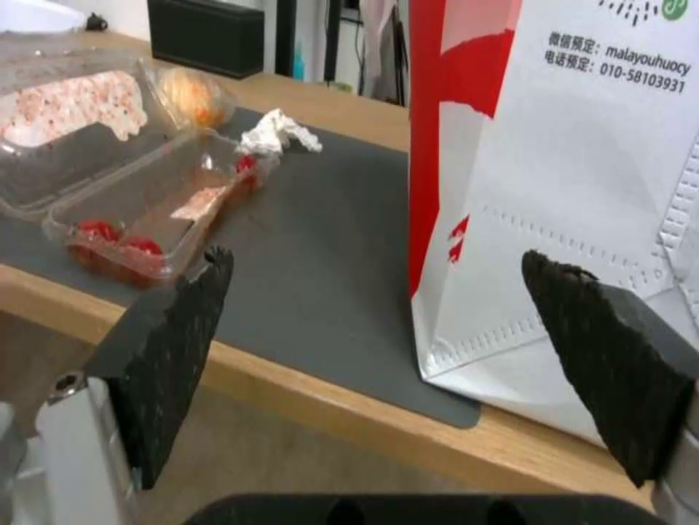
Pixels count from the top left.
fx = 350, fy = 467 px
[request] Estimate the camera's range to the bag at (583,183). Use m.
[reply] Roughly 0.176 m.
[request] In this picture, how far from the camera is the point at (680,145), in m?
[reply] Roughly 0.160 m.
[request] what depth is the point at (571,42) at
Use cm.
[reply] Approximately 16.5 cm.
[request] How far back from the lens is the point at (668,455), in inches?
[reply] Looks like 3.0 in.
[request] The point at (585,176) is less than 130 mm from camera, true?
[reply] nope
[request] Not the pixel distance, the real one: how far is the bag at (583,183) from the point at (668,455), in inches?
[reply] I get 4.9 in.
